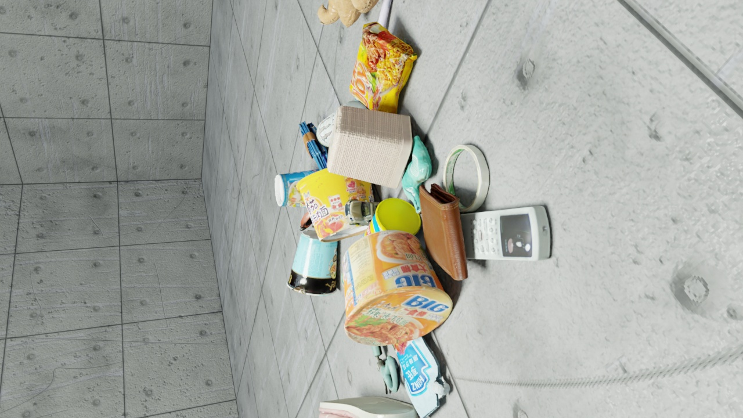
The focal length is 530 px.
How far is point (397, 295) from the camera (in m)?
0.70
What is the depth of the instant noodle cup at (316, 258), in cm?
114.3
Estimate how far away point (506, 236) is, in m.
0.60
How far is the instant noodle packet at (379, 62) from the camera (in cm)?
83.0
